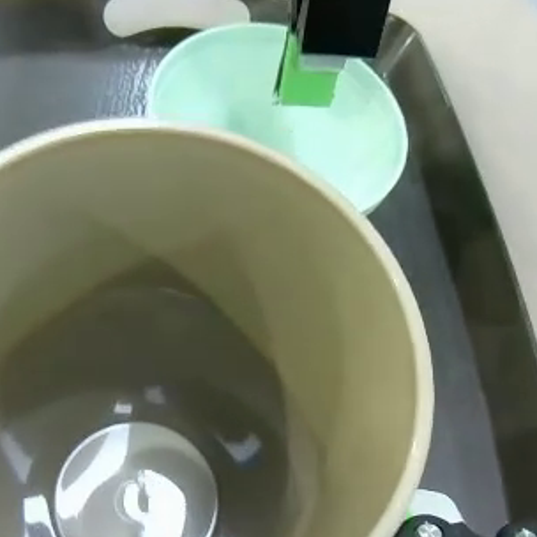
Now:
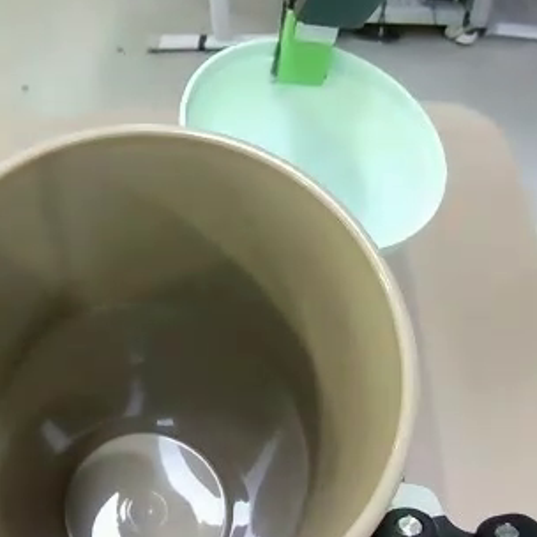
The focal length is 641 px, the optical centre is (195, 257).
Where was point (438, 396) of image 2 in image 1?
out of view
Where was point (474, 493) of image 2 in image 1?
out of view
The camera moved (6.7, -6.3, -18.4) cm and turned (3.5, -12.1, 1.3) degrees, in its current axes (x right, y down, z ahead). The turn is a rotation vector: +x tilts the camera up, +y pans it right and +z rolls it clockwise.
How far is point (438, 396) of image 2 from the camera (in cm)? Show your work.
Match in image 1: out of view, so can't triangulate
Depth by eye ≈ 43.7 cm
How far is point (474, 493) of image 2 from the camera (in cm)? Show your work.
Match in image 1: out of view, so can't triangulate
Depth by eye ≈ 39.4 cm
